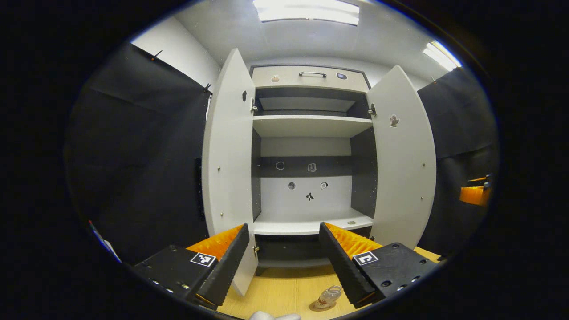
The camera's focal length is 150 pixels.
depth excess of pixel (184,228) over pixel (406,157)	0.366m
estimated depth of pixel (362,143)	0.590m
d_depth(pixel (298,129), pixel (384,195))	0.198m
